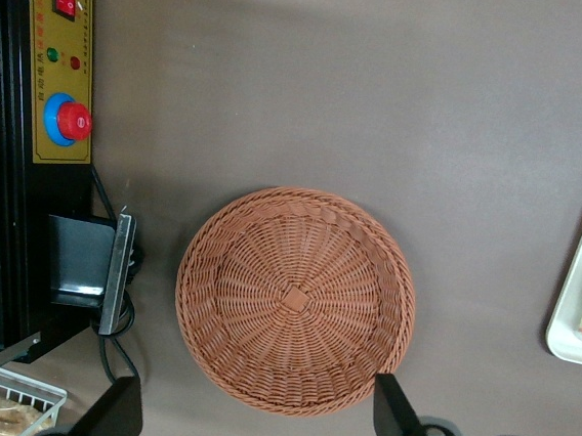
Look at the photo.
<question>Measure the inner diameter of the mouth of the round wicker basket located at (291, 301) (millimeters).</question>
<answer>about 272mm</answer>
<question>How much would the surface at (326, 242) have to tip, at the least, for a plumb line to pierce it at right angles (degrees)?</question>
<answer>about 2 deg</answer>
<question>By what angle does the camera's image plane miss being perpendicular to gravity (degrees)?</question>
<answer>about 11 deg</answer>
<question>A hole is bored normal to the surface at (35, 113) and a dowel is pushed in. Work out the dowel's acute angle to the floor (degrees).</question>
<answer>about 3 deg</answer>
